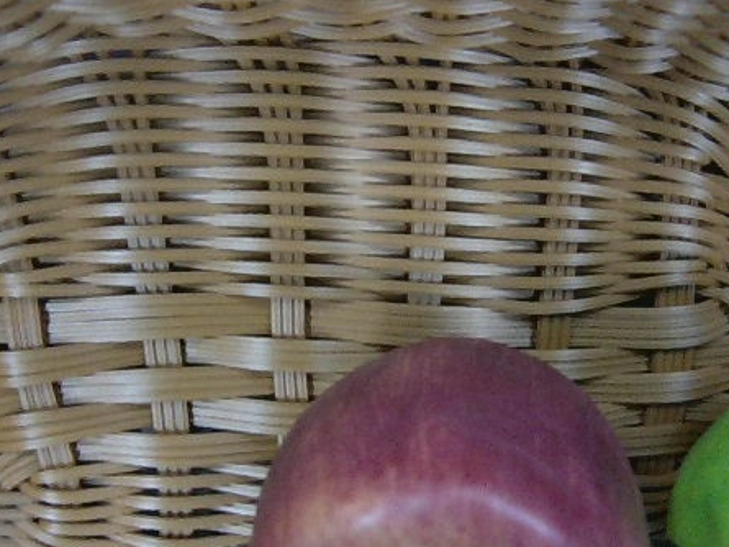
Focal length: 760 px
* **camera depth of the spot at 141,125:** 17.1 cm
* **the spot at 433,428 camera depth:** 12.5 cm
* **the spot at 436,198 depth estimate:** 17.8 cm
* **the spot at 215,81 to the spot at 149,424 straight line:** 8.3 cm
